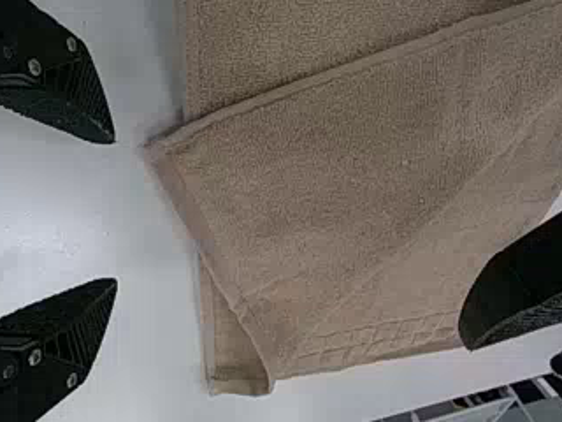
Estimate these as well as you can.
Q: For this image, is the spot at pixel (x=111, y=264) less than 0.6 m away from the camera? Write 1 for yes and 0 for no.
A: 1
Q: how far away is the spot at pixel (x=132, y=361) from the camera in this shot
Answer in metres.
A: 0.33 m
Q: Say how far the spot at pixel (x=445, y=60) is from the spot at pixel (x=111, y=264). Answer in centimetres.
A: 26 cm
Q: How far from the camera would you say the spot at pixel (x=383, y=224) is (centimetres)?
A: 31 cm
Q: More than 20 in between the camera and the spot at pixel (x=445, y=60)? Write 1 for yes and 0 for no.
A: 0
